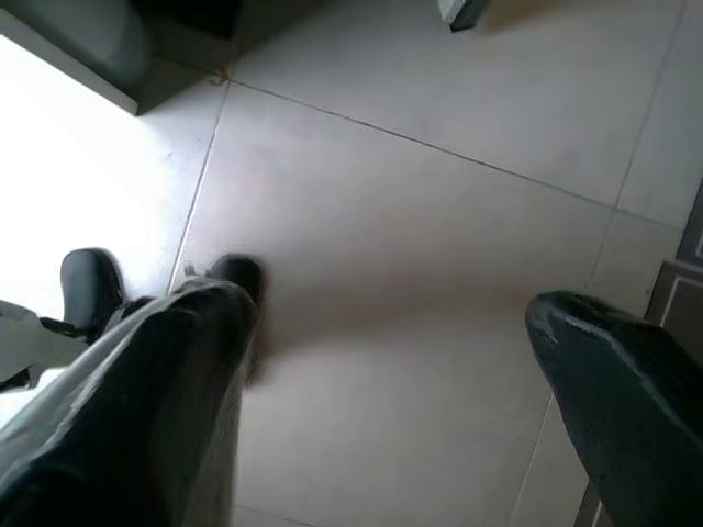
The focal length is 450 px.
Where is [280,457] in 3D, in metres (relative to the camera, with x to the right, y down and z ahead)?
(-0.106, 0.291, 0.651)

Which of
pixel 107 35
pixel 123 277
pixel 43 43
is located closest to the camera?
pixel 43 43

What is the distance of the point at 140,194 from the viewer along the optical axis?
0.60 metres

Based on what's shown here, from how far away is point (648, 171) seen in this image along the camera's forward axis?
669 millimetres

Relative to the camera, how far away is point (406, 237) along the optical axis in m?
0.64

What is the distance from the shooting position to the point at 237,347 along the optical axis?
0.310ft

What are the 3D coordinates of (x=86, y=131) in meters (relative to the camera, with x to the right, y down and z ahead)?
(-0.353, -0.170, 0.585)

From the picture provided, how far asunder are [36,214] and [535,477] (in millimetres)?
822

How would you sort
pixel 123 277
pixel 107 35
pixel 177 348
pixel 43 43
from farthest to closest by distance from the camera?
pixel 123 277 > pixel 107 35 > pixel 43 43 > pixel 177 348

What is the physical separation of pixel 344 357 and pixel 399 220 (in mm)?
212

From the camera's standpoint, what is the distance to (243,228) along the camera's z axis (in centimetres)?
61.6

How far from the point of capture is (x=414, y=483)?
26.60 inches

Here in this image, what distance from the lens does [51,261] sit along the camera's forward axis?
0.60 m

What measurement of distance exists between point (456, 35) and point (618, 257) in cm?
40.9

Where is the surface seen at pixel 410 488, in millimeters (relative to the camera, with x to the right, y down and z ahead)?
(88, 349, 676)

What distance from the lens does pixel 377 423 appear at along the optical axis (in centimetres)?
65.8

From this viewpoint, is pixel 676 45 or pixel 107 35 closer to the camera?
pixel 107 35

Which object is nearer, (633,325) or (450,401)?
(633,325)

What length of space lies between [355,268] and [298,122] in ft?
0.71

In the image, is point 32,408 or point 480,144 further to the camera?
point 480,144

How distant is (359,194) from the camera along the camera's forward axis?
62.3cm

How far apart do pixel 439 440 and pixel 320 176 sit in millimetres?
432

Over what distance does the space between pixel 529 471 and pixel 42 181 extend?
0.82m
